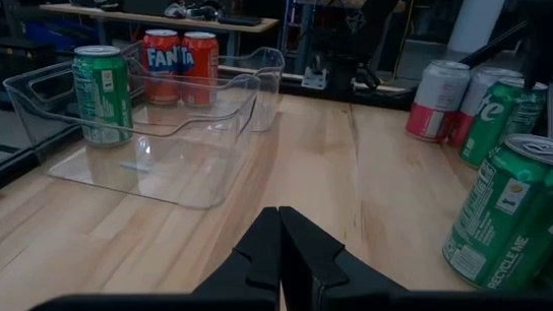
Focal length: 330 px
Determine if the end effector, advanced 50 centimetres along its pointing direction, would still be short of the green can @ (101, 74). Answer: Nope.
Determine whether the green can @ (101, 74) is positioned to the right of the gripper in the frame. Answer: Nope.
